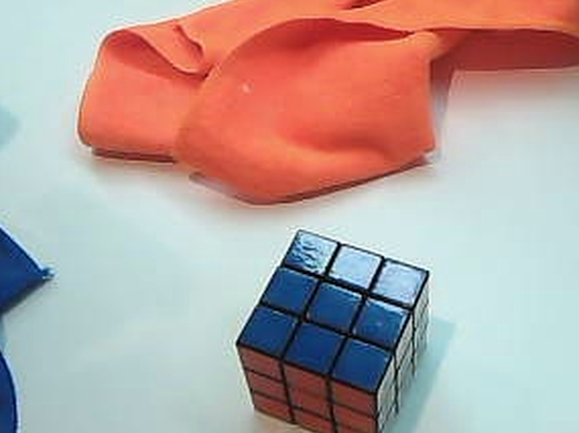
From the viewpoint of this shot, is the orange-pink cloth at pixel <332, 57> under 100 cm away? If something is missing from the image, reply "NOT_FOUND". yes
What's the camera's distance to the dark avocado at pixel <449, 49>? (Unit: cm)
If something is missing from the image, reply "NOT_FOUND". NOT_FOUND
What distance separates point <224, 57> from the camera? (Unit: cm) 46.4
